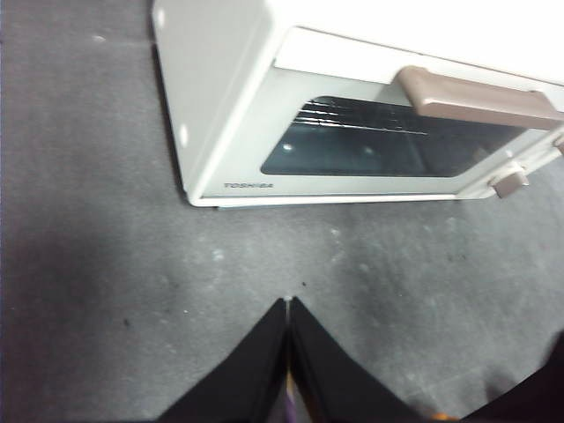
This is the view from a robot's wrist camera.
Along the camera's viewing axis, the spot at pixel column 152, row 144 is 357mm out.
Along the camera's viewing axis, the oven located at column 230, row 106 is 224mm out.
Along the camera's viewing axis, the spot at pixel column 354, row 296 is 373mm out.
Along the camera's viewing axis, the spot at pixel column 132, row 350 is 273mm out.
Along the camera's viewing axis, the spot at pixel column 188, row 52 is 287mm out.
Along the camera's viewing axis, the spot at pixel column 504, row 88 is 260mm out.
